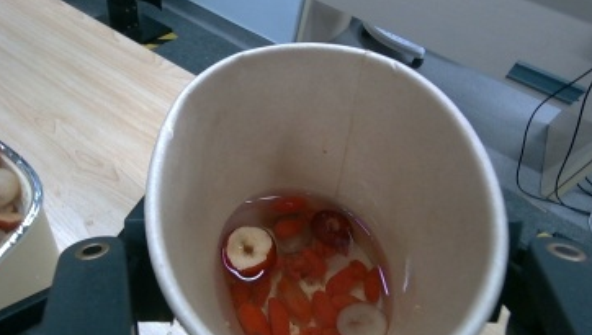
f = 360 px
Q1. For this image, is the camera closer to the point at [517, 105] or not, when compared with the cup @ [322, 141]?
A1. no

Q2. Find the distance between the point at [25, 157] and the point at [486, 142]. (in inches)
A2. Around 64.5 in, point to point.

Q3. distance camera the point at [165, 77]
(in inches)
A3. It's 18.3 in away.

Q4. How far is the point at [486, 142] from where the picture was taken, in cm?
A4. About 156.3 cm from the camera.

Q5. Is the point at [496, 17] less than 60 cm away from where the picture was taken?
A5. no

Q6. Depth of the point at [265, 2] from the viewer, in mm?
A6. I'd say 1523 mm.

